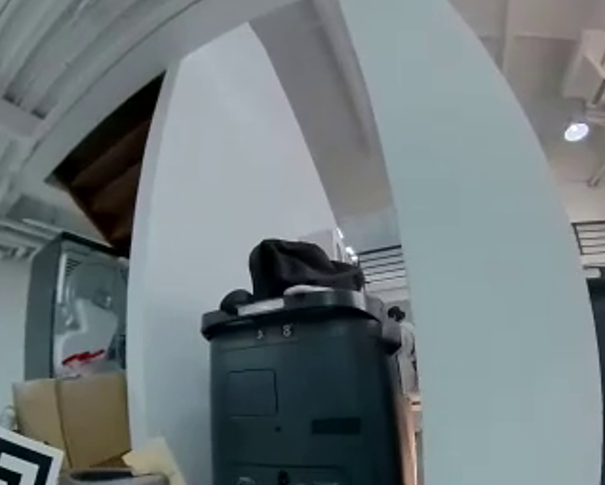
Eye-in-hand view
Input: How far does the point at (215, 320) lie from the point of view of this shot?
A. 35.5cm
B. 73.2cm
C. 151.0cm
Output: B
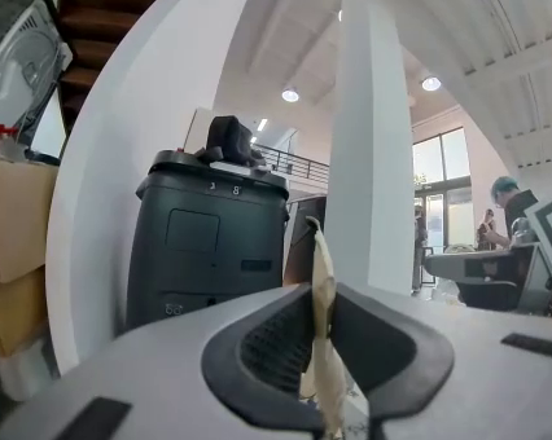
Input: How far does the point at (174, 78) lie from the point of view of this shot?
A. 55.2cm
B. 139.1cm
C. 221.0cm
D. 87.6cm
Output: D
